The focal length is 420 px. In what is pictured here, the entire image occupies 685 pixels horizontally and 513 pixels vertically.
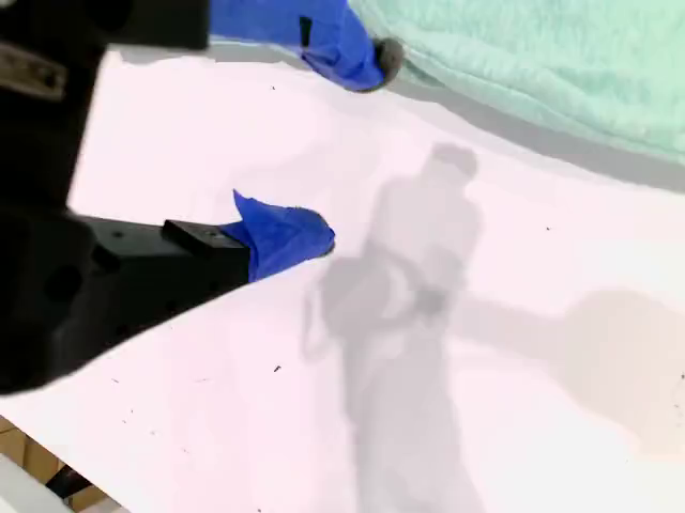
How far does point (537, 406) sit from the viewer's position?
134mm

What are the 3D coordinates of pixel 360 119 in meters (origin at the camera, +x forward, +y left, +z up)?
(0.157, -0.005, 0.053)

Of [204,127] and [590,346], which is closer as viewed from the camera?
[590,346]

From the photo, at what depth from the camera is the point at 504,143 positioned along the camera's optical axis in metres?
0.13

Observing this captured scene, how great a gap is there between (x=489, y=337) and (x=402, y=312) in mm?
32

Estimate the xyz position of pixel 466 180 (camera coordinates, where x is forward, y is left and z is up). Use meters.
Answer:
(0.136, -0.039, 0.026)

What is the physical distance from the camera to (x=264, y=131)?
0.19 metres

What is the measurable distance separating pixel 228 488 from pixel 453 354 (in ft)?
0.54

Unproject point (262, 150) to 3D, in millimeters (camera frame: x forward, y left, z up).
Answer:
(187, 37, 50)

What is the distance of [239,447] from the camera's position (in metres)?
0.22

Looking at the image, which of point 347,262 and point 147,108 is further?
point 147,108

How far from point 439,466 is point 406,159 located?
0.372ft

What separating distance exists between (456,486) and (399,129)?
131 mm

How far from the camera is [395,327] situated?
15.9cm

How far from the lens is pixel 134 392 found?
28.0cm

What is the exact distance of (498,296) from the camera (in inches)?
5.37

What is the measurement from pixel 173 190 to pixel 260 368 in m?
0.11

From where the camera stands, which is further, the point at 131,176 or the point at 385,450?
the point at 131,176

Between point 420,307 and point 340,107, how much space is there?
8.2 cm

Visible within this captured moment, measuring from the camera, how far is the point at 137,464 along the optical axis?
0.29m

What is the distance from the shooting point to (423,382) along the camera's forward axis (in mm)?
155
